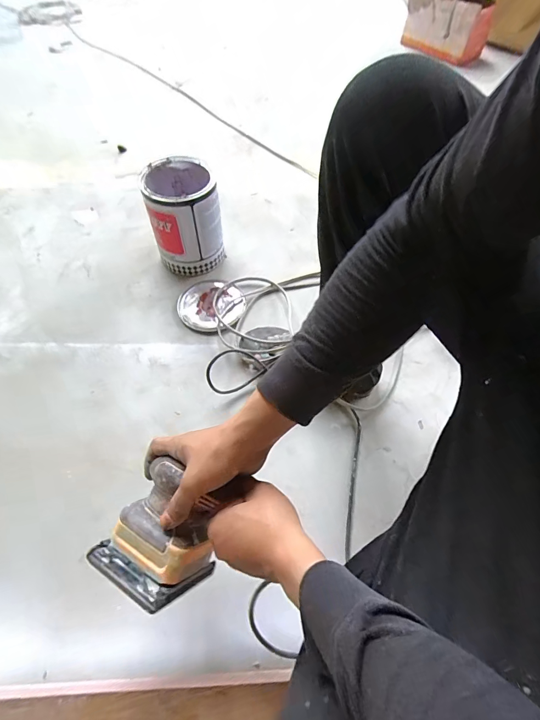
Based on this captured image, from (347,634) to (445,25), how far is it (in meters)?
1.88

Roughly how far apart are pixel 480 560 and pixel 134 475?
49.6 centimetres

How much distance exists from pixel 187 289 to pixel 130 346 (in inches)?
7.28

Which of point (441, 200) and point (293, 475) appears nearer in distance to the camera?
point (441, 200)

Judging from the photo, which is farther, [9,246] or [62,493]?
[9,246]

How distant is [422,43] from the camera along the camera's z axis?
139.1cm

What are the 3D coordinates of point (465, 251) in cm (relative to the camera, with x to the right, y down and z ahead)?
(15.4, -8.6, 27.6)

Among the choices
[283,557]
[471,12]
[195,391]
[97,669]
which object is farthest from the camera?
[471,12]

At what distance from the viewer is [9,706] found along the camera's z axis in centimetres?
36.7

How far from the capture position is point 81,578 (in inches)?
20.34

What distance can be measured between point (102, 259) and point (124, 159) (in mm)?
410

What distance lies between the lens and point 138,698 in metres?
0.37

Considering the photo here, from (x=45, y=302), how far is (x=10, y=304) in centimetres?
8.1

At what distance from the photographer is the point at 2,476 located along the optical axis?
0.57 metres

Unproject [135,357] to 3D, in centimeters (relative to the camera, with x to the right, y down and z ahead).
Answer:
(-27.7, -0.5, 72.1)

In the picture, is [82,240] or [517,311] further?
[82,240]

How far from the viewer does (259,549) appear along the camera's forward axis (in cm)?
31.7

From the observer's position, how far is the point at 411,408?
0.67m

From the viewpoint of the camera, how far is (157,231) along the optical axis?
75.6cm

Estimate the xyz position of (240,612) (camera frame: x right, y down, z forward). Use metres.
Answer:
(-0.046, 0.397, 0.548)

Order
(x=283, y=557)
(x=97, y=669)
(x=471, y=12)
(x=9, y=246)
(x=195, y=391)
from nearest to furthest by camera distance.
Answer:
(x=283, y=557), (x=97, y=669), (x=195, y=391), (x=9, y=246), (x=471, y=12)

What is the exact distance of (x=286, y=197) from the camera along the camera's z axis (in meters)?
1.05

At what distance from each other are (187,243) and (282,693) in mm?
761
